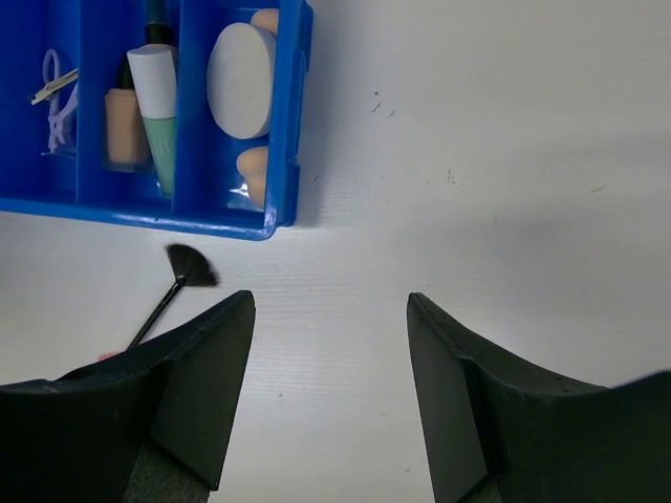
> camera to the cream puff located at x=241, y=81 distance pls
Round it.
The camera is separated from the cream puff located at x=241, y=81 by 13 inches.
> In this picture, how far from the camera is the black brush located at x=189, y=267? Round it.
From the look of it, the black brush located at x=189, y=267 is 15 inches from the camera.
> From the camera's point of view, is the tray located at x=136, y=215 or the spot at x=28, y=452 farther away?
In this photo, of the spot at x=28, y=452 and the tray located at x=136, y=215, the more distant one is the tray located at x=136, y=215.
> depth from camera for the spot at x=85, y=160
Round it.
The camera is separated from the spot at x=85, y=160 by 13 inches.
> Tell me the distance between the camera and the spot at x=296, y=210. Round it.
Along the camera's viewing axis, the spot at x=296, y=210 is 14 inches out.
